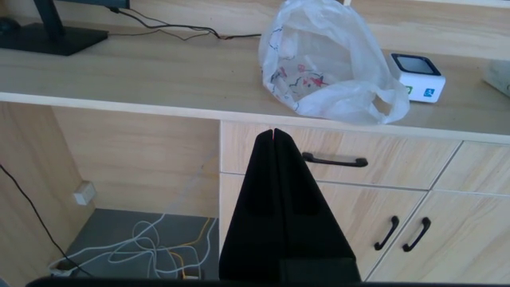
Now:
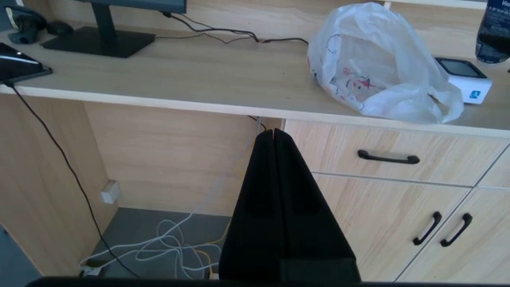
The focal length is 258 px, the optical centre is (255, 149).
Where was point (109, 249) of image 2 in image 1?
[82, 251]
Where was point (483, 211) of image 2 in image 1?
[442, 215]
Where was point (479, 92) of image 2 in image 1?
[433, 90]
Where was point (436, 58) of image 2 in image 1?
[392, 54]
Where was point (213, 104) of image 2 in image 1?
[136, 104]
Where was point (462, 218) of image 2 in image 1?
[421, 222]
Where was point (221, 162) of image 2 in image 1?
[194, 162]
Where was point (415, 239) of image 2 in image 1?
[376, 244]
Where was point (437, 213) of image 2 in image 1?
[394, 217]
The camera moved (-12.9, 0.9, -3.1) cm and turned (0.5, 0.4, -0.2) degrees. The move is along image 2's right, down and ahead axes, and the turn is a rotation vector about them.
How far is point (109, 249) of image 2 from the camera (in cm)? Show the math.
In image 1: (82, 251)
Lens distortion: small
Corrected for the turn = (82, 251) rotated by (-0.5, -0.4, 0.2) degrees = (78, 253)
Shift in x = 78 − 109 = -31 px
Pixels from centre = 78 − 255 = -177 px
Depth = (focal length × move right − pixels from centre × move ahead) / shift = (258 × (-12.9) − (-177) × (-3.1)) / (-31) = (-3328.2 − 548.7) / (-31) = -3876.9 / (-31) = 125.1 cm
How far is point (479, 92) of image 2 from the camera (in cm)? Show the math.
In image 1: (433, 90)
Lens distortion: small
Corrected for the turn = (433, 90) rotated by (-0.5, -0.4, 0.2) degrees = (430, 93)
Shift in x = 430 − 479 = -49 px
Pixels from centre = 430 − 255 = 175 px
Depth = (focal length × move right − pixels from centre × move ahead) / shift = (258 × (-12.9) − 175 × (-3.1)) / (-49) = (-3328.2 − (-542.5)) / (-49) = -2785.7 / (-49) = 56.9 cm
